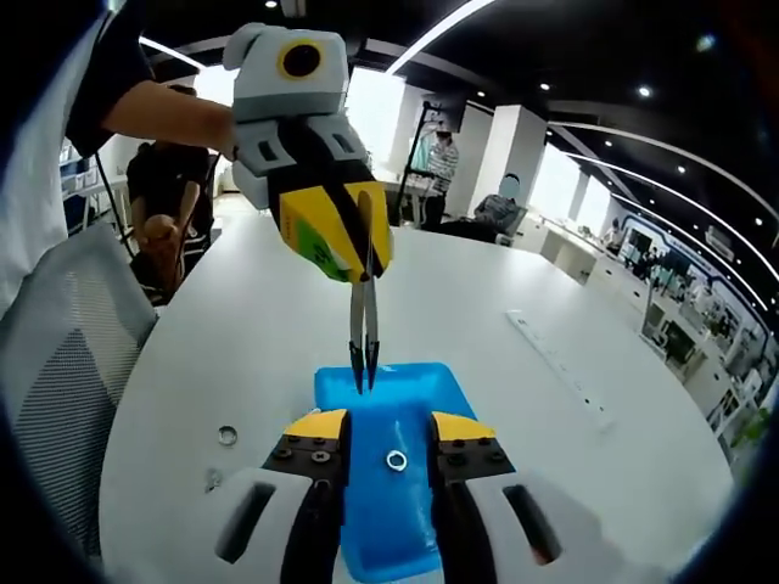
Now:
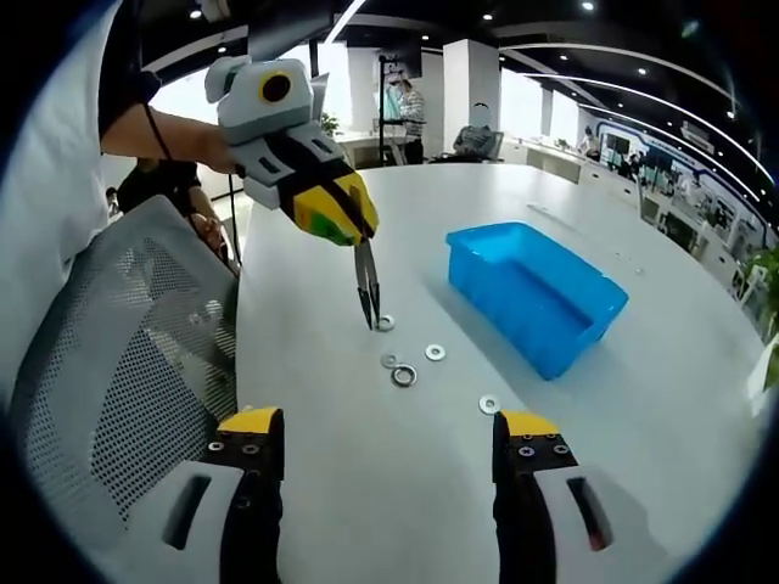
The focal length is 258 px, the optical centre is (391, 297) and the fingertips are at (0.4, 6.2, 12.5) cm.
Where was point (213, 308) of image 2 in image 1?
[126, 348]
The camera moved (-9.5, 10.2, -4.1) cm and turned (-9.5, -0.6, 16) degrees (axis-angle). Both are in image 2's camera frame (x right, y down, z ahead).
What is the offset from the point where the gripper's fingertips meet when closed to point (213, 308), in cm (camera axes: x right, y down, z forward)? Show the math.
In image 1: (126, 348)
Lens distortion: too large to triangulate
Depth ≈ 23.5 cm
Right of the camera ≈ -19.5 cm
Down from the camera ≈ 1.2 cm
Offset = (right, down, depth) - fingertips = (-19.5, 1.2, 23.5) - (0.4, 6.2, 12.5) = (-19.9, -5.0, 11.0) cm
If I closed now, would that point be between the fingertips? no
